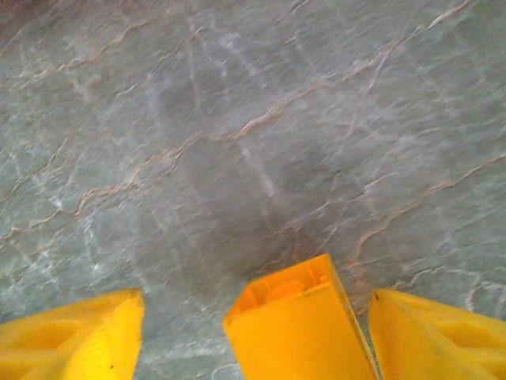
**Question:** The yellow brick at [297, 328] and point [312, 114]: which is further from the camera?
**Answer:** point [312, 114]

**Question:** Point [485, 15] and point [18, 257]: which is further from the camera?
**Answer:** point [18, 257]

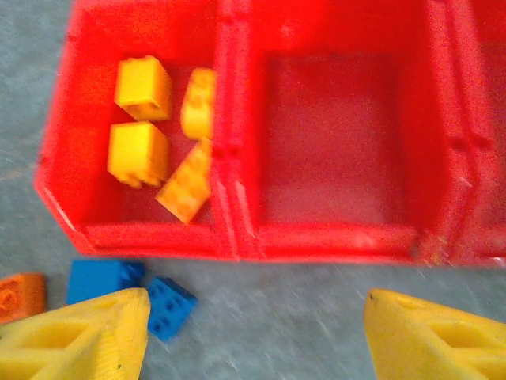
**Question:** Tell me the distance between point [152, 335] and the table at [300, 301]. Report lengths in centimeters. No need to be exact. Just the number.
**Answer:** 11

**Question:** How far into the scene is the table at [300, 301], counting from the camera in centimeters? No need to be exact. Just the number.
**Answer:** 22

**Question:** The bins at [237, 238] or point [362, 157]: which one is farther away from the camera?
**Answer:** point [362, 157]

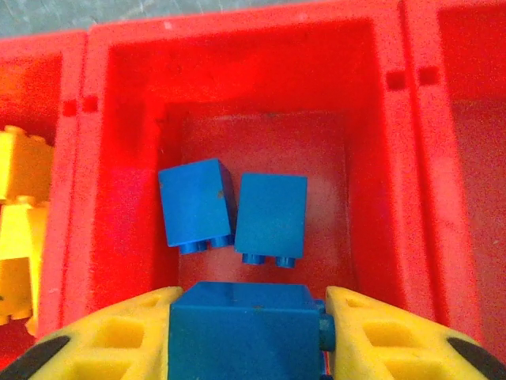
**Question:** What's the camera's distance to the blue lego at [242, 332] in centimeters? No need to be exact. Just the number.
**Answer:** 7

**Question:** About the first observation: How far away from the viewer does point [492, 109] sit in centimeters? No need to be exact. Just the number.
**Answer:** 10

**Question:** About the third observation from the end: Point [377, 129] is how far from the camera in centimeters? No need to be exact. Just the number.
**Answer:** 10

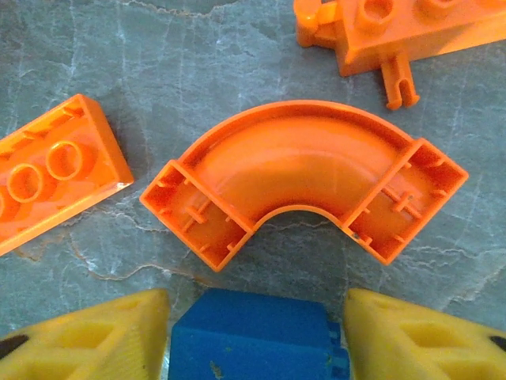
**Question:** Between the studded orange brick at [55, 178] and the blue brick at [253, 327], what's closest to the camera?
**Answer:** blue brick

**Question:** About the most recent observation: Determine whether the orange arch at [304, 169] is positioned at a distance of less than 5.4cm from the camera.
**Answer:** No.

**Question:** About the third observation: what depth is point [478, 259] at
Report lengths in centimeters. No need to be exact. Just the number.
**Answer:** 16

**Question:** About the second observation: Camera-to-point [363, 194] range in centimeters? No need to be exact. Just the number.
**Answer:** 23

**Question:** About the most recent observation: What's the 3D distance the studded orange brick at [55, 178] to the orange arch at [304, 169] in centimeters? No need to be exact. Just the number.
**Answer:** 8

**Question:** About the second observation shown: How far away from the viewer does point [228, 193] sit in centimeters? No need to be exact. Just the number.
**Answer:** 17

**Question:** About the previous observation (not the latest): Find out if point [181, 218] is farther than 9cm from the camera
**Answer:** Yes.

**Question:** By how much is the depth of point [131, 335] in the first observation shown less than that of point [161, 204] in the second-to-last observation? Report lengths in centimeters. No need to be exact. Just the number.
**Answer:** 8

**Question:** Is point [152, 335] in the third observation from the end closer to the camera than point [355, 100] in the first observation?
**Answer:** No.

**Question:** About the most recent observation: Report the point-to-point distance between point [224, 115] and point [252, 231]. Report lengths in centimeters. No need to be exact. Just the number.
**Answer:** 4

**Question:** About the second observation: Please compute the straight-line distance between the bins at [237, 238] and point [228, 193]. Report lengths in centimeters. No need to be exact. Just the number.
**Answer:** 3

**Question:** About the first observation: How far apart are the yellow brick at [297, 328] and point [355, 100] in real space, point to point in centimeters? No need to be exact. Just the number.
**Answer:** 7

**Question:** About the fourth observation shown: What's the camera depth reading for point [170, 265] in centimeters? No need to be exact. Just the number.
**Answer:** 11

